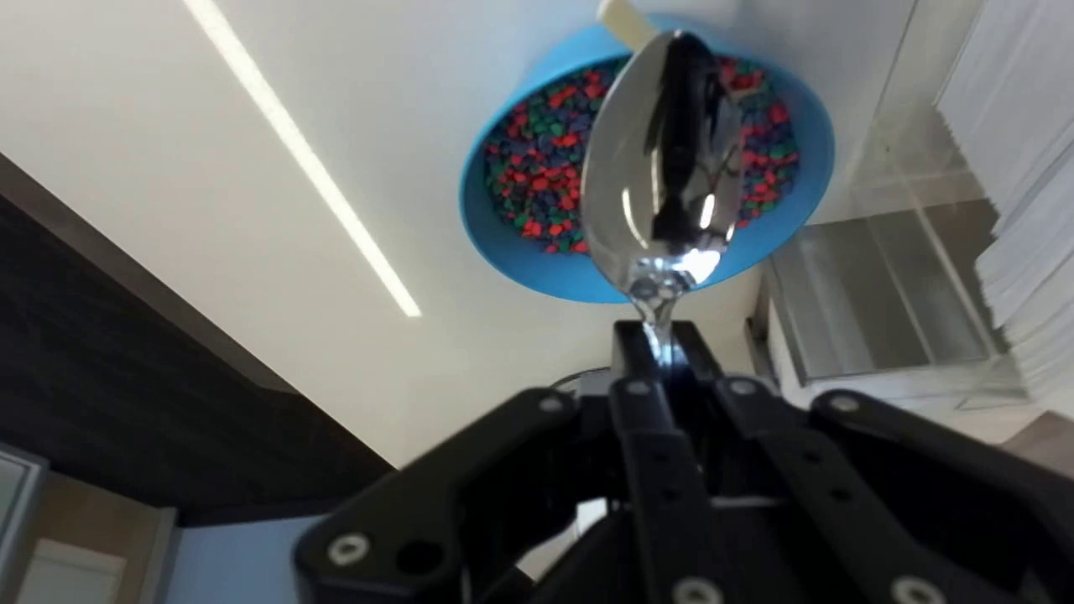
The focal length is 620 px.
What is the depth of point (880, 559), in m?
0.07
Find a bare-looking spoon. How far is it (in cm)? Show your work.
Location: (661, 195)
Edges: (581, 195), (740, 202)
Size in pixels = √((740 − 581)² + (202 − 195)²) = 159 px
True size ≈ 4.0 cm
Distance from the camera = focal length × true size ÷ size in pixels = 620 × 4.0 ÷ 159 = 15.6 cm
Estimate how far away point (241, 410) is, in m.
2.91
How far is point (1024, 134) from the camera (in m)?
0.26
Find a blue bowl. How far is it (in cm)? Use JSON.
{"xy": [565, 275], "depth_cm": 35.5}
